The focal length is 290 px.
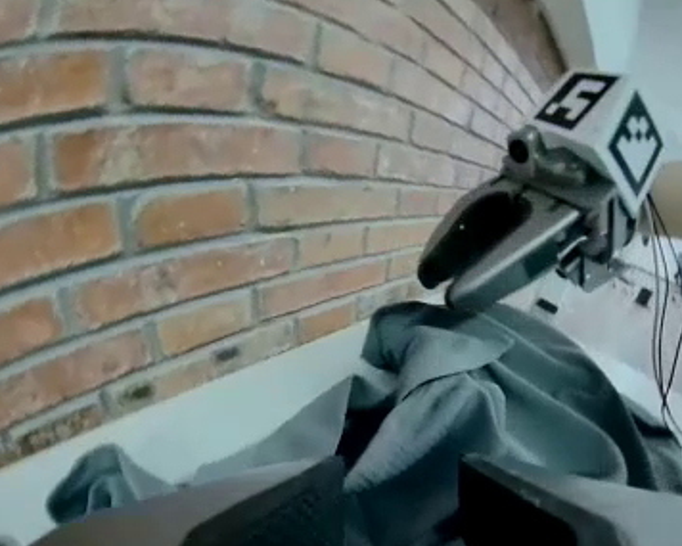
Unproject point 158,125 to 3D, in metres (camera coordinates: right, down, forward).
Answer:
(-0.157, -0.127, 0.227)

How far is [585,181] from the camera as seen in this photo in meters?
0.140

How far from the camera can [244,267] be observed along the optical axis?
328 millimetres

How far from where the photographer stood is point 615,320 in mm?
2194

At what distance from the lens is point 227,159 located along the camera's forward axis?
278mm

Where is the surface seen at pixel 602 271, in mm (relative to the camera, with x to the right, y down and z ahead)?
(210, -9, 178)

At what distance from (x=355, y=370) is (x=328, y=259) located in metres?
0.174

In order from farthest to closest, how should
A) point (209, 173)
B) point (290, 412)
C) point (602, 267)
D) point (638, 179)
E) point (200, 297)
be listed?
point (200, 297) → point (209, 173) → point (290, 412) → point (602, 267) → point (638, 179)

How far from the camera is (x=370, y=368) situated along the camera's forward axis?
287mm

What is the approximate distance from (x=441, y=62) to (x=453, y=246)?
1.246 ft

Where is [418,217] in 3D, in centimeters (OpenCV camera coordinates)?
(13.9, -10.5, 51.9)

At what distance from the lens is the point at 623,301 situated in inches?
99.50

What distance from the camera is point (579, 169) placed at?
0.141 meters

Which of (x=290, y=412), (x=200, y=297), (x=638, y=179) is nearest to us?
(x=638, y=179)

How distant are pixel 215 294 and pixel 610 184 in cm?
35.7

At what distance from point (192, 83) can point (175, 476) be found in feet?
1.019

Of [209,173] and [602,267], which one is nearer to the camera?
[602,267]

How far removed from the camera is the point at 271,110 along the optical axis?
286 mm

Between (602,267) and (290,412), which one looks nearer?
(602,267)

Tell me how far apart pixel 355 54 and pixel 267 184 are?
0.188m

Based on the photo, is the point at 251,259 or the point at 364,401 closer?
the point at 364,401

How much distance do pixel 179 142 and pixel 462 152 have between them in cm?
49.6

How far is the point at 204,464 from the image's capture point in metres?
0.186
